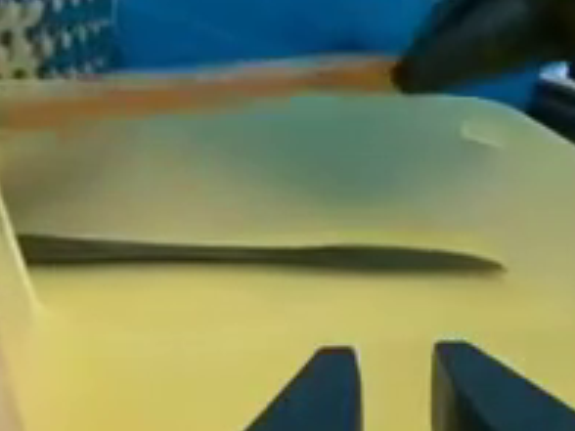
pixel <497, 373> distance to camera - 10 centimeters
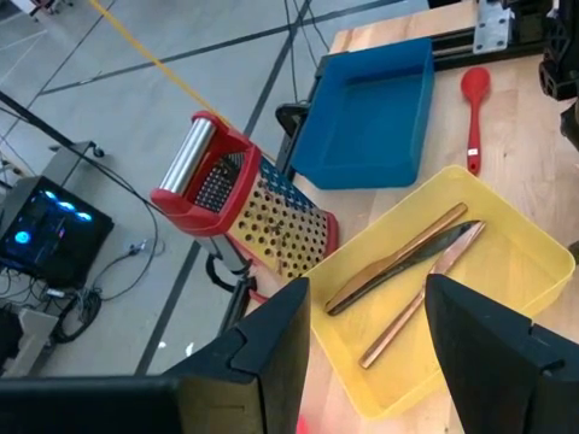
pixel <565, 351> distance to camera - 6 centimeters
